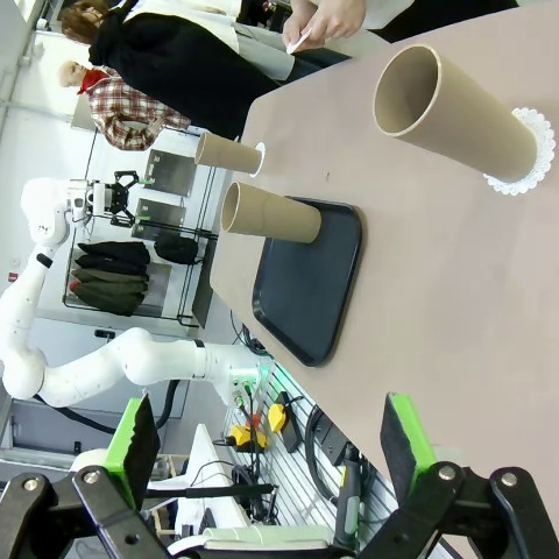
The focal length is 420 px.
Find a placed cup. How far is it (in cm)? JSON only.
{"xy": [257, 212], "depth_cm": 66.0}
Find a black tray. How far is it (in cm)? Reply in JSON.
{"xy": [304, 280], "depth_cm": 74.5}
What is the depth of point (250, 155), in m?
1.04
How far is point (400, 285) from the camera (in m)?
0.52
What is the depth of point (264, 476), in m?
1.07
